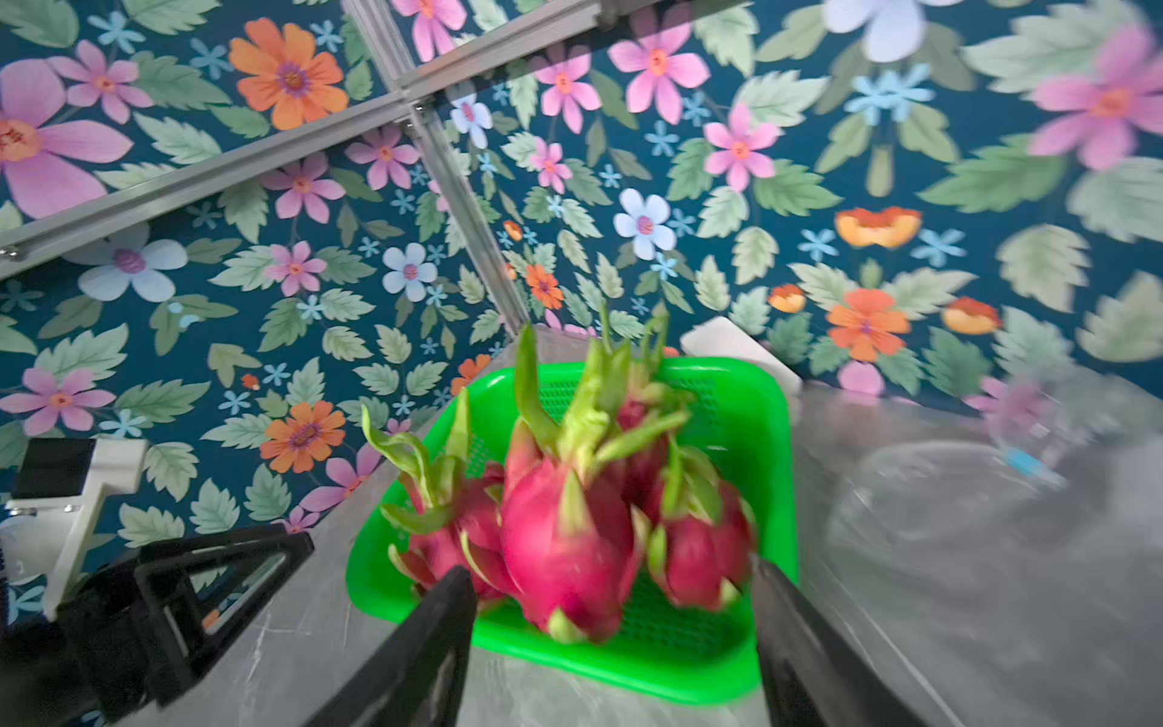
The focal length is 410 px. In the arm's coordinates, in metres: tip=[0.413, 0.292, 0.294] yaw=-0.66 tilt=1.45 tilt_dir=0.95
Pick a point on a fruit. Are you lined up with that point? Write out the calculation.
Fruit: pixel (567, 535)
Where the gripper would land if lowered vertically: below the image
Error right in the image ≈ -0.050 m
Error up in the image ≈ 0.088 m
Image right, in the arm's axes = (cos(yaw), sin(yaw)) = (cos(-0.66), sin(-0.66)) = (0.790, -0.613)
Image up, in the arm's axes = (-sin(yaw), cos(yaw)) = (0.613, 0.790)
Move = error right × image right + error up × image up = -0.050 × (0.790, -0.613) + 0.088 × (0.613, 0.790) = (0.014, 0.100) m
Goal = tip + move = (0.413, 0.292) + (0.014, 0.100) = (0.427, 0.392) m
Length of the move = √(0.014² + 0.100²) = 0.101 m
Lined up (within 0.02 m)? 0.101 ≥ 0.02, so no
